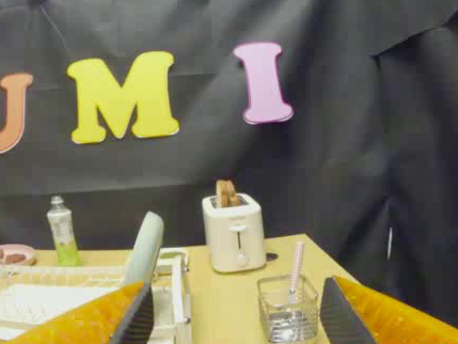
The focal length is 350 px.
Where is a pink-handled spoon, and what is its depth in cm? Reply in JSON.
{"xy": [296, 267], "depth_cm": 48.7}
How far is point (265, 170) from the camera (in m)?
1.128
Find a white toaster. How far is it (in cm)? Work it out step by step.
Position in the image: (234, 232)
Endpoints: (205, 235), (262, 229)
Size in the image = √((262 - 205)² + (235 - 229)²) = 57 px
Real size ≈ 12.9 cm
Distance from the camera = focal length · real size / size in the image = 350 · 12.9 / 57 = 79.2 cm
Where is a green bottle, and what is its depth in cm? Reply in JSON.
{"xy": [63, 232], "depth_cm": 77.6}
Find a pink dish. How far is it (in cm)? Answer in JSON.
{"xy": [2, 258], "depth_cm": 75.5}
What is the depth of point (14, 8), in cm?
96.0
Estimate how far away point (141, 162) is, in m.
1.076
